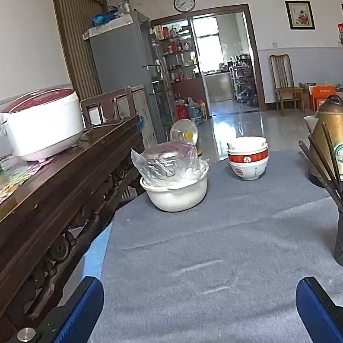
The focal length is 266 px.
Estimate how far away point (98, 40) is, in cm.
250.0
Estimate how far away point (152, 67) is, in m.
2.948
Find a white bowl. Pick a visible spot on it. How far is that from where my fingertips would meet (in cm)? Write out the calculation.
Where the fingertips would meet: at (196, 276), depth ≈ 13.1 cm
White bowl: at (175, 192), depth ≈ 63.6 cm
Ahead = object depth − fingertip depth = 63.6 − 13.1 = 50.5 cm
Right of the fingertips ≈ -5.3 cm
Down from the fingertips ≈ -7.1 cm
Total distance = √(ahead² + right² + down²) = √(50.5² + (-5.3)² + (-7.1)²) = 51.3 cm
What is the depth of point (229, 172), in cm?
83.7
